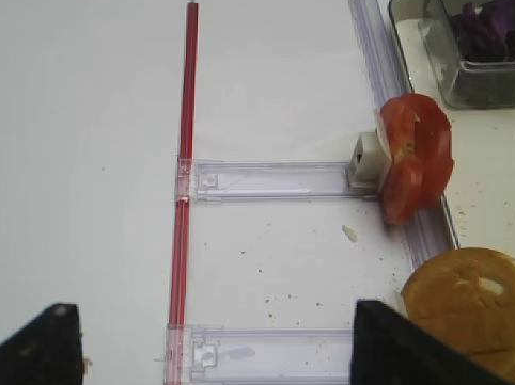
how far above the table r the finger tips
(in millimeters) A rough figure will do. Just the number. 211
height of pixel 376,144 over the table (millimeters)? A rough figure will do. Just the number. 46
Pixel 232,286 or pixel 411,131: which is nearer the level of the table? pixel 232,286
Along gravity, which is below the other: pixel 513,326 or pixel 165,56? pixel 165,56
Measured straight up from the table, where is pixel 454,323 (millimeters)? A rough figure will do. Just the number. 45
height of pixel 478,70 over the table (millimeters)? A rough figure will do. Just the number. 40
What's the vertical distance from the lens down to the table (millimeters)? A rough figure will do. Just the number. 327
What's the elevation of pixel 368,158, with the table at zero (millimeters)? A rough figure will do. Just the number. 39
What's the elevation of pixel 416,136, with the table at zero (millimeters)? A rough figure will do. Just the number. 55
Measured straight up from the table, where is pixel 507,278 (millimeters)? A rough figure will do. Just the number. 72
